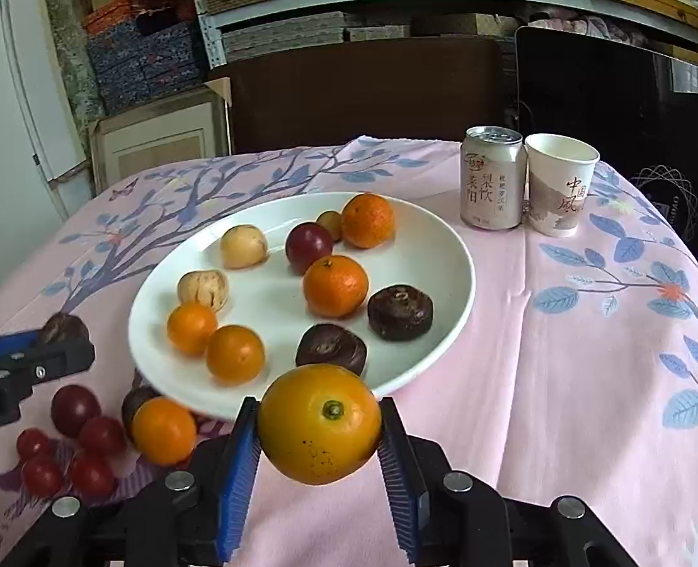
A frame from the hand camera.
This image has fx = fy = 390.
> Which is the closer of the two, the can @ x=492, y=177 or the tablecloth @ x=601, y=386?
the tablecloth
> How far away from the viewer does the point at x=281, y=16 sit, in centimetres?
around 98.6 centimetres
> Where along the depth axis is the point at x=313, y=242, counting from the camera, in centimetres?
around 30.2 centimetres
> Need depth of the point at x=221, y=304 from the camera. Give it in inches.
around 10.9 inches
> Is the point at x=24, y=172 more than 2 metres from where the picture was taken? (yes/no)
no
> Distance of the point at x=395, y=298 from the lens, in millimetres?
around 246 millimetres
